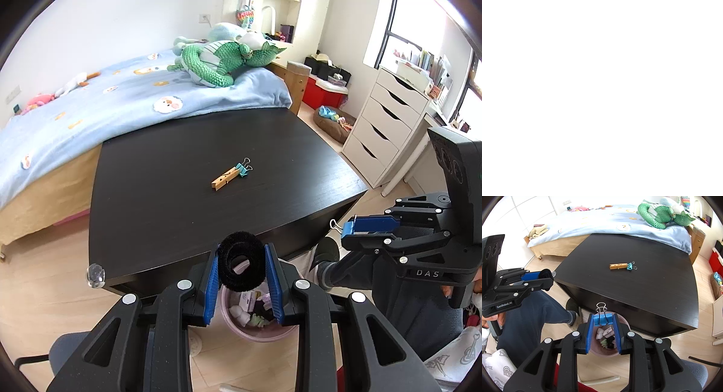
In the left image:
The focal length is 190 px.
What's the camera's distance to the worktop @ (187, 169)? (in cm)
34.4 centimetres
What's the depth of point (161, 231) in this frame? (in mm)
264 millimetres
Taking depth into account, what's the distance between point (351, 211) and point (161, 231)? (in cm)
88.2 centimetres
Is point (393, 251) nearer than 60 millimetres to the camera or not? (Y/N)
N
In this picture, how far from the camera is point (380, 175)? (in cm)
89.3 centimetres
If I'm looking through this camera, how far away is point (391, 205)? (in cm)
90.8 centimetres
